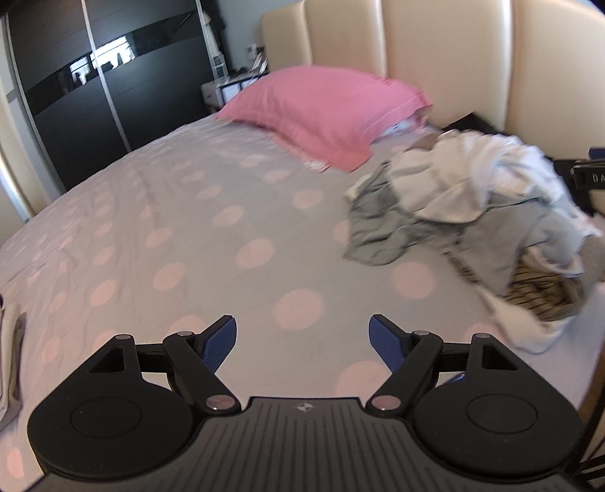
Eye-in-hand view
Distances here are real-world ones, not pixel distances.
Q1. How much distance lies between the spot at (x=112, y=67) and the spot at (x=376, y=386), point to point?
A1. 239.3 cm

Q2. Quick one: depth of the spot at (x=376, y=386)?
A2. 29.4 cm

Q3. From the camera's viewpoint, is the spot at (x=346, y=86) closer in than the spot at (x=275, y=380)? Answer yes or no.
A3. No

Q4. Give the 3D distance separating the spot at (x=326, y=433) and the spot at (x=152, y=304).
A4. 47.0 cm

